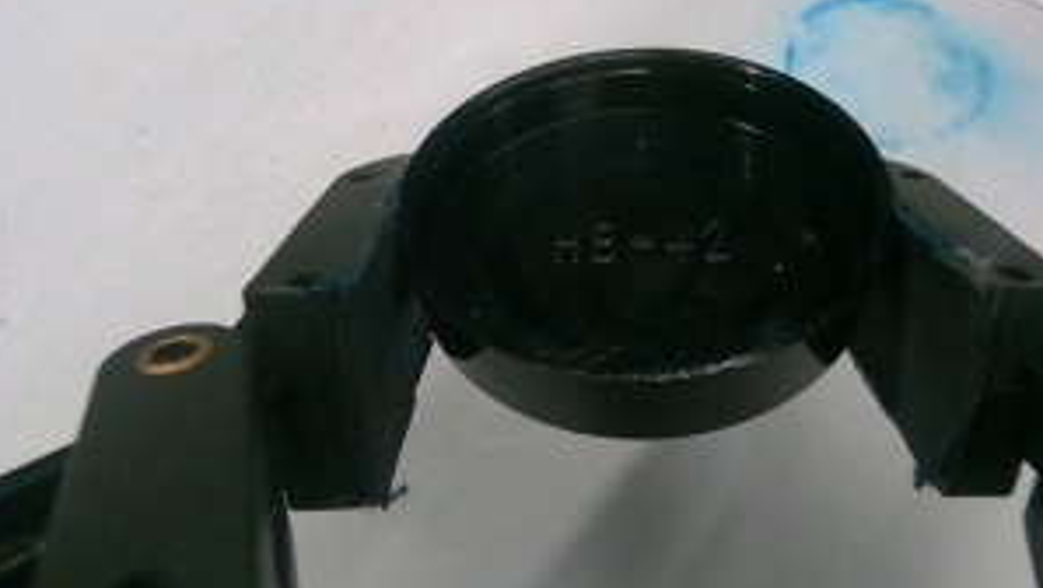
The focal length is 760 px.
How far should the jaws open to grab the round black plastic cap, in centimeters? Just the number.
5.8
